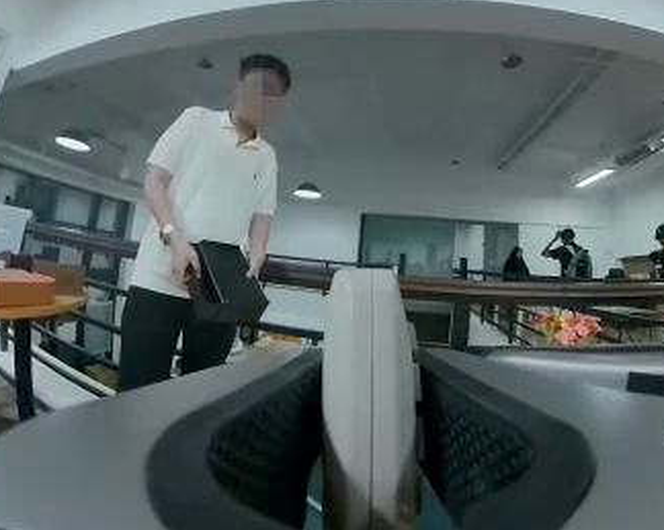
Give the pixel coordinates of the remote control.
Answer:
[369,438]

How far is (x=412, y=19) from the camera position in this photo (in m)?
1.199

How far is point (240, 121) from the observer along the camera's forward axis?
1.017 meters

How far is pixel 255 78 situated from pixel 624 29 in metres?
1.833

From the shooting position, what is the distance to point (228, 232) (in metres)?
1.056

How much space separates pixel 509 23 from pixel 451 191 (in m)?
5.569

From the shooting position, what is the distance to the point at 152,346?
0.986m

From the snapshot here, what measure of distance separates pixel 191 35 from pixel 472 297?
2.071 metres

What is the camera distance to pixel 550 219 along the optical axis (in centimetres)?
599.4

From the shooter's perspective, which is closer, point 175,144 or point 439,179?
point 175,144

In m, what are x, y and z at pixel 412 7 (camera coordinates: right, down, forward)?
(0.366, -1.221, 1.117)

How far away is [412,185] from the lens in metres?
6.486

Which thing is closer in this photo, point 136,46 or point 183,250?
point 183,250

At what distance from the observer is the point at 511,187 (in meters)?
6.101

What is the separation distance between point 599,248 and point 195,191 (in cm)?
829.6

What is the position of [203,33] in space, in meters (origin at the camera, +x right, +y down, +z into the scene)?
(-0.805, -1.325, 1.463)

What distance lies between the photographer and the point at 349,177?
6735 millimetres

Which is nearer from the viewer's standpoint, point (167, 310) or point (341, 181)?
point (167, 310)
